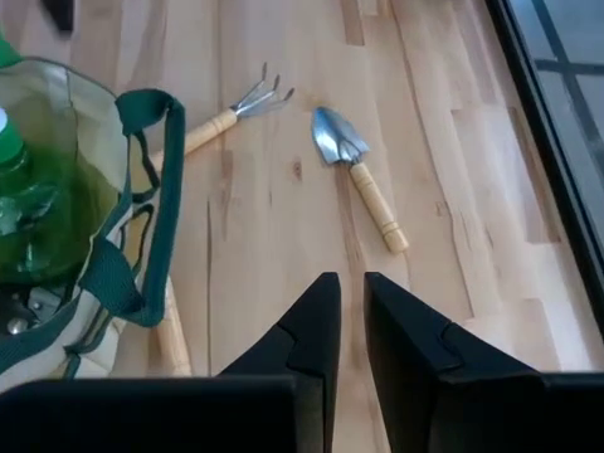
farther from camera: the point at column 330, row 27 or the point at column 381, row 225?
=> point at column 330, row 27
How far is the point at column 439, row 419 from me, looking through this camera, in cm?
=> 6.1
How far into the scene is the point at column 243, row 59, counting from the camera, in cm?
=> 43.5
